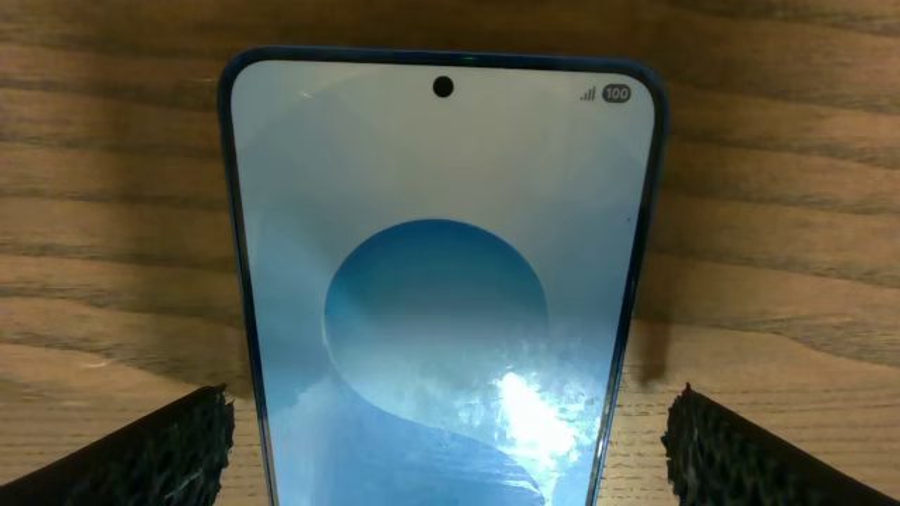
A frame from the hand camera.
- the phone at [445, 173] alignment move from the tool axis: left by 0.1 cm, then up by 5.0 cm
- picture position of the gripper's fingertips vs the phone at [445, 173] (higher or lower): lower
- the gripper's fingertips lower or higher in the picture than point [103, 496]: higher
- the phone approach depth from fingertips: 0.6 cm
